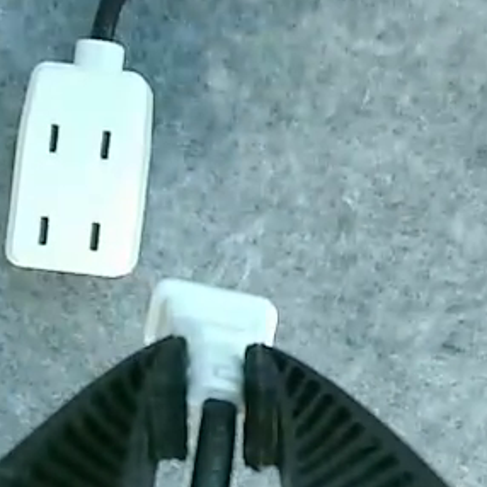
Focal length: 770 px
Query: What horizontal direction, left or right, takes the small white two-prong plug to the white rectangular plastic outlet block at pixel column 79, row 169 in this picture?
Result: left
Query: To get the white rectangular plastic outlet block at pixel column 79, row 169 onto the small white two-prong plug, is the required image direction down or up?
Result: down
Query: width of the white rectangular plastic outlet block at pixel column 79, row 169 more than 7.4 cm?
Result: no
